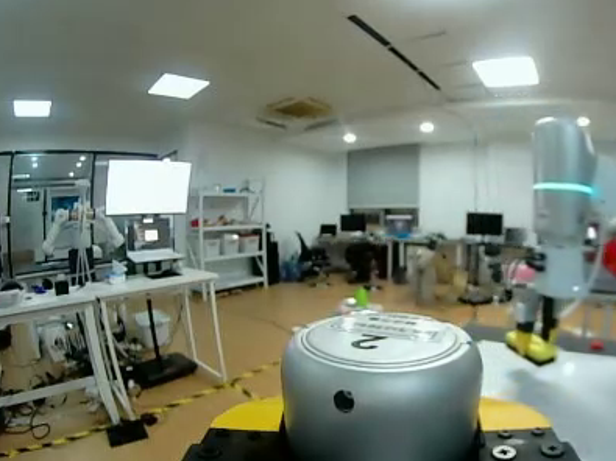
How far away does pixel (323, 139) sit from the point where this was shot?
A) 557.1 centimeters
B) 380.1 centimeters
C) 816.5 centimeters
A
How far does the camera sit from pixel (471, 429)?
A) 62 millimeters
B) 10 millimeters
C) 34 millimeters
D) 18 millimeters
A
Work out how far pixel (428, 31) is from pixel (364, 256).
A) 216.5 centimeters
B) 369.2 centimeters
B
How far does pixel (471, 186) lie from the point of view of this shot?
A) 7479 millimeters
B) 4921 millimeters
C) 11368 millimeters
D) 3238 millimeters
B
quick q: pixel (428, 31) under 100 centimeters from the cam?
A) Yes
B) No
B
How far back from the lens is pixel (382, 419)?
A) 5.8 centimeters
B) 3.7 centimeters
A
